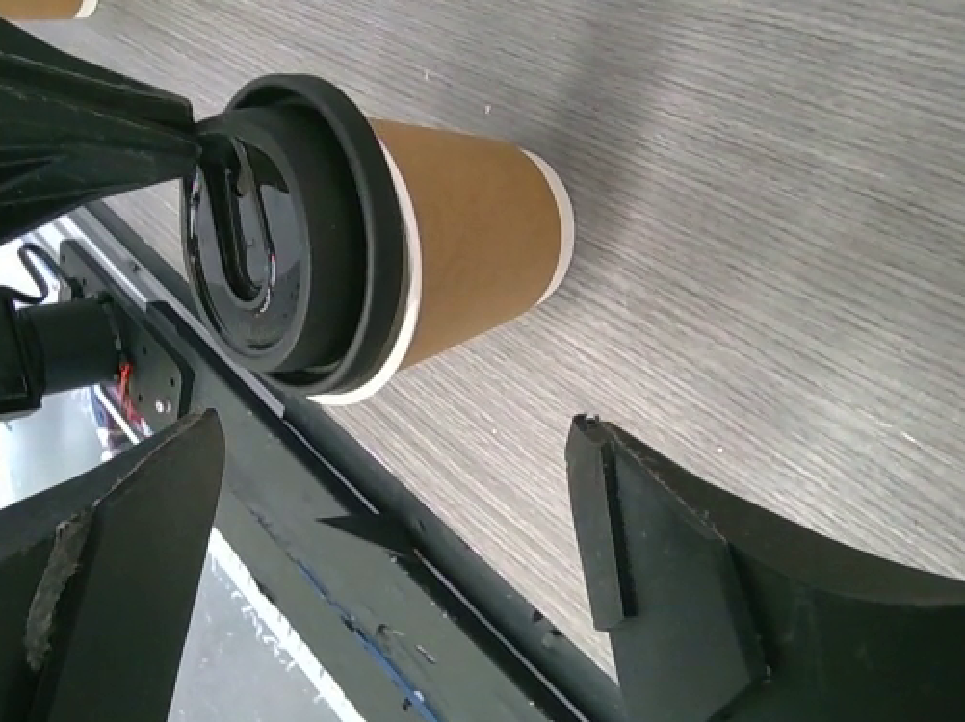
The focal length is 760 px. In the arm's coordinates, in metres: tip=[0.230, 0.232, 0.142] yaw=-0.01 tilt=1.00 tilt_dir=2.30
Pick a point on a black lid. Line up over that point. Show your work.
Black lid: pixel (287, 206)
Where the gripper would land: (696, 344)
Offset right in the picture ≈ -0.050 m
Offset up in the picture ≈ 0.043 m
Picture right, in the arm's axes = (cos(yaw), sin(yaw)) = (cos(-0.01), sin(-0.01)) = (1.000, -0.010)
Picture up, in the arm's axes = (-sin(yaw), cos(yaw)) = (0.010, 1.000)
Move = offset right × picture right + offset up × picture up = -0.050 × (1.000, -0.010) + 0.043 × (0.010, 1.000) = (-0.050, 0.043) m
New position = tip + move = (0.230, 0.232) + (-0.050, 0.043) = (0.180, 0.275) m
Length of the move = √((-0.050)² + 0.043²) = 0.066 m
Lined up before the move (within 0.02 m)? 0.066 ≥ 0.02, so no
